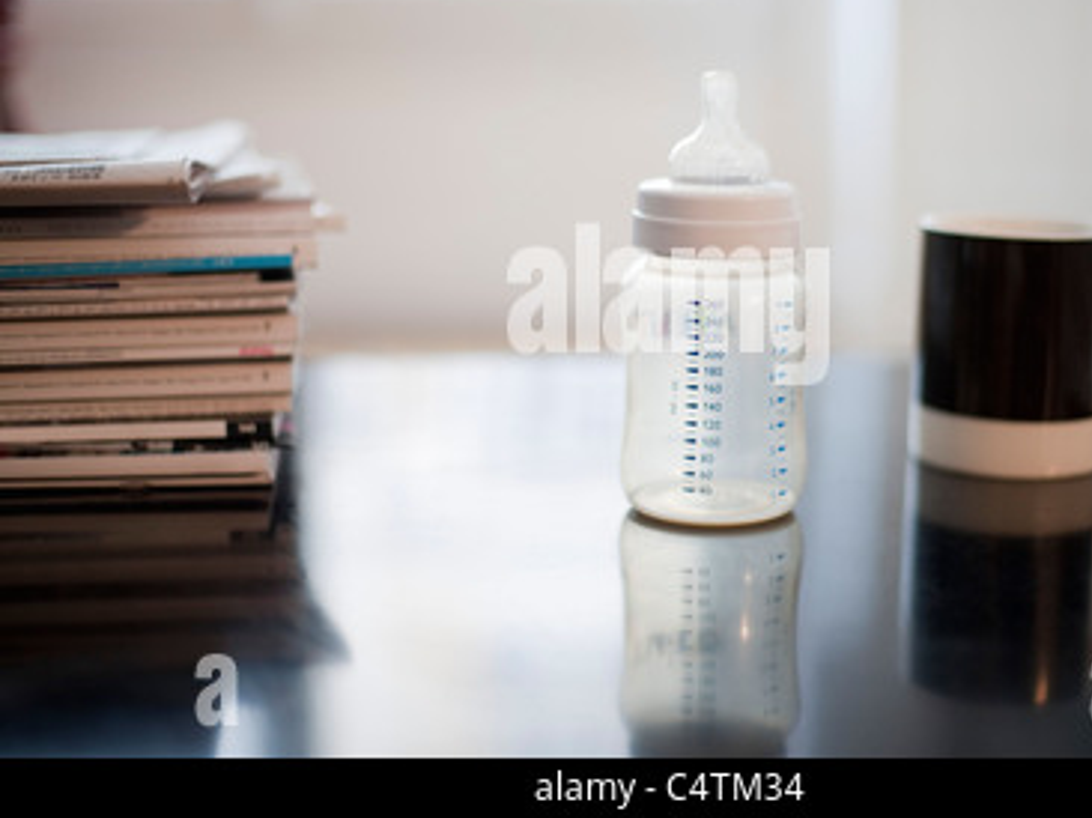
Between the dark mug @ 1027,347 and the surface at 28,595, the one closer to the camera is the surface at 28,595.
From where the picture was taken, the white base of mug @ 1006,446 is about 89.7 centimeters away.
Of the white rim of mug @ 1021,228 and the baby bottle @ 714,329, the one in front from the camera's view is the baby bottle.
By my estimate, the bottle nipple @ 717,138 is 82.0 centimeters from the camera.
A straight line from the dark mug @ 1027,347 to the baby bottle @ 714,329 would be 13.6 centimeters long.
